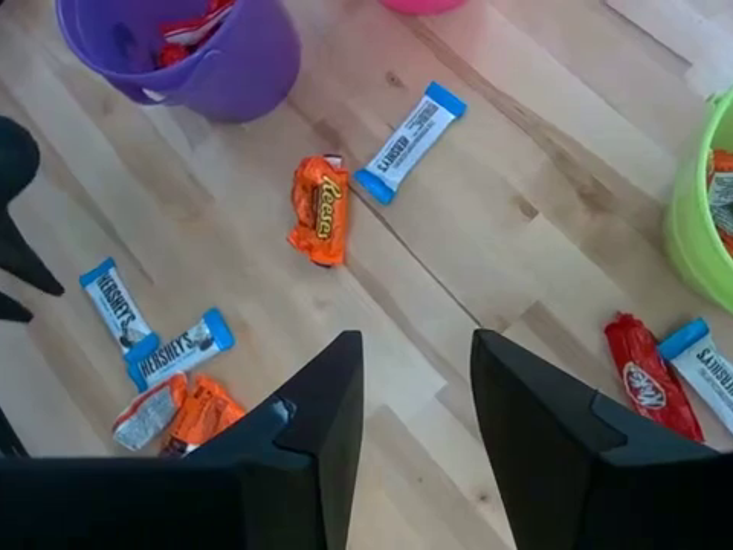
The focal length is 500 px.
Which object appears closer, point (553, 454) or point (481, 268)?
point (553, 454)

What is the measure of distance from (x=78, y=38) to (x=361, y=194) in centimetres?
21.6

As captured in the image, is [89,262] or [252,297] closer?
[252,297]

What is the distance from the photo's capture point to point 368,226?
38.1 cm

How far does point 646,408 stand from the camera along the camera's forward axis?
30.6 centimetres

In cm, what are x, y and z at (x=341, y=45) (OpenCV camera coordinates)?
(-2.0, -18.8, 40.4)

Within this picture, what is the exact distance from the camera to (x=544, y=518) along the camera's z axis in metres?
0.073

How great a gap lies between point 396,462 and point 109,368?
25.6cm

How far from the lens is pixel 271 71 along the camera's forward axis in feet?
1.212

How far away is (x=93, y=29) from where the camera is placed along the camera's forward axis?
0.349 metres

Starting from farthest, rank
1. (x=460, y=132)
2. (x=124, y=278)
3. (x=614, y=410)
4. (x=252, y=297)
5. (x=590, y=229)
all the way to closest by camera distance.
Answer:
1. (x=124, y=278)
2. (x=252, y=297)
3. (x=460, y=132)
4. (x=590, y=229)
5. (x=614, y=410)

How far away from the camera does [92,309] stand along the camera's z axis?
0.438 meters

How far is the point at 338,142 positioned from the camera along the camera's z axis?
39.5 centimetres

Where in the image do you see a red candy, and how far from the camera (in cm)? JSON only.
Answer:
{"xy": [640, 375], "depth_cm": 30.6}

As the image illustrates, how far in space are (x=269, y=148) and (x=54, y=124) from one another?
22.7cm

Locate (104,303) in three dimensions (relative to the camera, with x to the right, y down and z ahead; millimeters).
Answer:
(-225, 24, 432)

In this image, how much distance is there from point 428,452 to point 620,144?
0.841 ft

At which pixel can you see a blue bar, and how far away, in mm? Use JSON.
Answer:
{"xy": [729, 396], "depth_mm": 297}

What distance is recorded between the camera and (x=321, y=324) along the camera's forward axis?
383 mm
